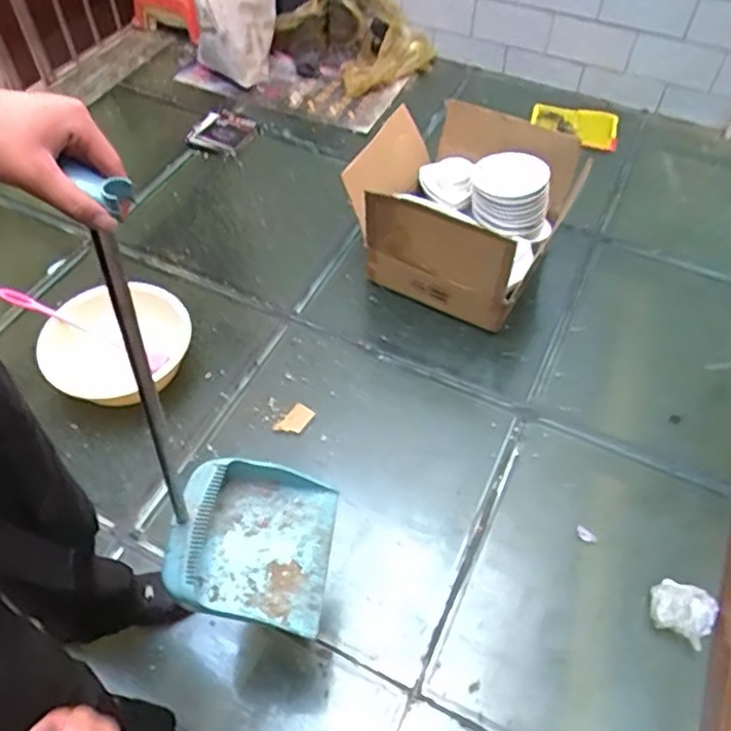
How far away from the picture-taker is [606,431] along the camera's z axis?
61.27 inches

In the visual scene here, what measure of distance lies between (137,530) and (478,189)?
1.19 m

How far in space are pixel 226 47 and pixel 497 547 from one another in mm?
1935

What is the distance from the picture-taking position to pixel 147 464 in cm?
144.3

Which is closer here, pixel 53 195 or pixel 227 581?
pixel 53 195

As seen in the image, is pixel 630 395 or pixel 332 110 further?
pixel 332 110

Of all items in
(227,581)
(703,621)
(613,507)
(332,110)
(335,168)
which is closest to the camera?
(227,581)

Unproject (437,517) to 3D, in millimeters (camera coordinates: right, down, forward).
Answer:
(156, 328, 1392)

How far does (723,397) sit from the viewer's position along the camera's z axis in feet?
5.28

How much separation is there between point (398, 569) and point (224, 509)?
0.45 metres

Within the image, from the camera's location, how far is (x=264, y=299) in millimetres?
1779

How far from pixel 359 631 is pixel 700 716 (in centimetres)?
64.6

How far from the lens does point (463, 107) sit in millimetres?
1862

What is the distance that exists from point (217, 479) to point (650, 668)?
0.91 m

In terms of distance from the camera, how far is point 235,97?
7.830ft

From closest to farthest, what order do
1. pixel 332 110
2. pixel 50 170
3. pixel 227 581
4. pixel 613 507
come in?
pixel 50 170, pixel 227 581, pixel 613 507, pixel 332 110

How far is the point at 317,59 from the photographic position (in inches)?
98.31

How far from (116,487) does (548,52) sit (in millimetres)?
2154

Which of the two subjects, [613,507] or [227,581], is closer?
[227,581]

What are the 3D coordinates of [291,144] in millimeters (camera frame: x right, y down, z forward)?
(-256, -760, 2223)

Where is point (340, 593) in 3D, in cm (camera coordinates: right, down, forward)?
(-5.1, 45.9, 130.2)

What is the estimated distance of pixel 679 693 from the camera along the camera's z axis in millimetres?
1218

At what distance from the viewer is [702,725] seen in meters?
1.18
